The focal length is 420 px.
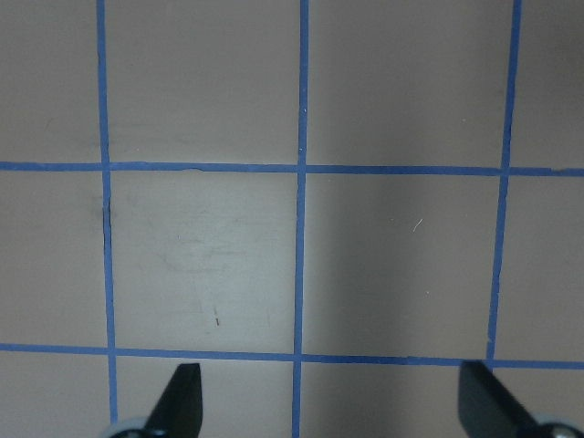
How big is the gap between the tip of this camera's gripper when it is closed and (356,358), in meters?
0.40

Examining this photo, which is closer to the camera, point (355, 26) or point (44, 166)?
point (355, 26)

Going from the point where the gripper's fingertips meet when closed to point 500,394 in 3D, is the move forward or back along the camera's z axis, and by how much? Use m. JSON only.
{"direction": "back", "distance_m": 0.041}

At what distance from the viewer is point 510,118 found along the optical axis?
19.44 inches

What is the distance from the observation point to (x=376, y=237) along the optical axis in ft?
1.69

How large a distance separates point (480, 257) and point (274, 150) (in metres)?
0.28

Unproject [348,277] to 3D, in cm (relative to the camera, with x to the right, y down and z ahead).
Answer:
(6.5, 7.4, 52.3)

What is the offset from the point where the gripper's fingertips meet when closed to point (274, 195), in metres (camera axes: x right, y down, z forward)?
(-0.038, -0.086, 0.355)

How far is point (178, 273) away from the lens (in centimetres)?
53.1

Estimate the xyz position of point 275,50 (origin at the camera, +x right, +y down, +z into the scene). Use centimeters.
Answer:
(-2.4, -19.7, 49.6)

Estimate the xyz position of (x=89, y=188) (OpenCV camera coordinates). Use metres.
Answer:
(-0.255, -0.037, 0.523)

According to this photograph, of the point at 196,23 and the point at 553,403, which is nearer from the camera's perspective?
the point at 196,23

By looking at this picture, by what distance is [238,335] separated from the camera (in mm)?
537

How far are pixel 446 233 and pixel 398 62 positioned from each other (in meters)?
0.21

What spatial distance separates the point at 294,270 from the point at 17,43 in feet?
1.42

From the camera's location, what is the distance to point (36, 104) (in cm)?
51.4

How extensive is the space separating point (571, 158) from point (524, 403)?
310 millimetres

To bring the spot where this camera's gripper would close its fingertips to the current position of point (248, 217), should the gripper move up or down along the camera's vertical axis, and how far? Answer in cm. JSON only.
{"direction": "up", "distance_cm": 5.9}

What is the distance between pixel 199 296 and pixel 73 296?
163 mm

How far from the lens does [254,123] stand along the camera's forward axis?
1.661ft

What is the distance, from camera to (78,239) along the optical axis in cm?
53.1

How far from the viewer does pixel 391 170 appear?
1.661 feet

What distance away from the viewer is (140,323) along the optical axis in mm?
541

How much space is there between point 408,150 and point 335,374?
295 millimetres

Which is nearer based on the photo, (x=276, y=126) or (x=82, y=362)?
(x=276, y=126)
